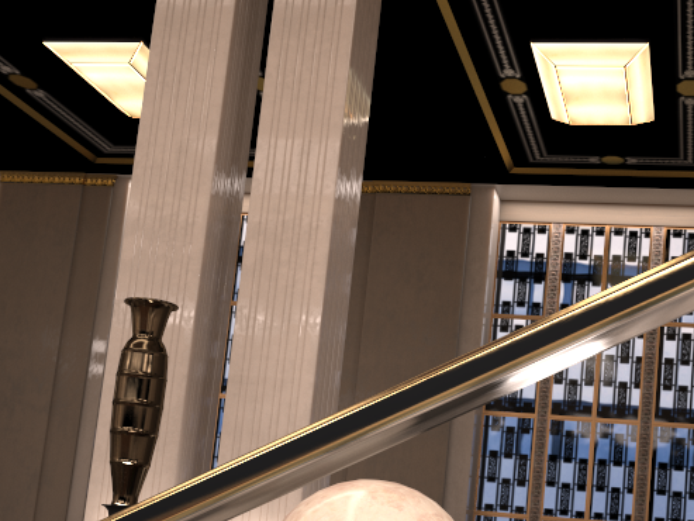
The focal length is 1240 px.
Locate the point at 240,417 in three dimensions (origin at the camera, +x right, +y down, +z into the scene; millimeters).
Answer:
(-818, 1207, 9530)

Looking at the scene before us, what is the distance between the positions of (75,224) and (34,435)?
305 cm

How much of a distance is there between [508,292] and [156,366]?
360 inches

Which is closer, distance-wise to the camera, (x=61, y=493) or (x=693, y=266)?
(x=693, y=266)

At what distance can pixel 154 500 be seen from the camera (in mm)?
1951

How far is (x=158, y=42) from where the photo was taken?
1059cm

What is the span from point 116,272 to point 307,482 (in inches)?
635

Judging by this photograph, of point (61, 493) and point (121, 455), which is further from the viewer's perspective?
point (61, 493)

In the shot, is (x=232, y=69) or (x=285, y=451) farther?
(x=232, y=69)

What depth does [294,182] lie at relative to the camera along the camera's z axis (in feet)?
32.6

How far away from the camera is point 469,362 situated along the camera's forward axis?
6.15 feet

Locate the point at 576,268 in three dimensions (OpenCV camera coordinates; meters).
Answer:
(3.11, 0.10, 16.67)

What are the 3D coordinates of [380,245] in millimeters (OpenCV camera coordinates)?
(461, -190, 16790)

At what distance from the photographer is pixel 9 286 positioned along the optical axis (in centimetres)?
1812

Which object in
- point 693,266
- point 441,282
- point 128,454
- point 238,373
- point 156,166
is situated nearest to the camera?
point 693,266

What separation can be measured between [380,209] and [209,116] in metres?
6.84

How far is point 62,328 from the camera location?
17.8 m

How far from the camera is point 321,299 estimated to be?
31.5 feet

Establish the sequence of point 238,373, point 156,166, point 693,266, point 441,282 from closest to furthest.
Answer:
point 693,266, point 238,373, point 156,166, point 441,282

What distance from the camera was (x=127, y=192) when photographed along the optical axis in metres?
18.1

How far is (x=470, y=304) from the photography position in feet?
53.5

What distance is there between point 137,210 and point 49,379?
800cm

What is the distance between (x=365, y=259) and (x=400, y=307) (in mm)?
858
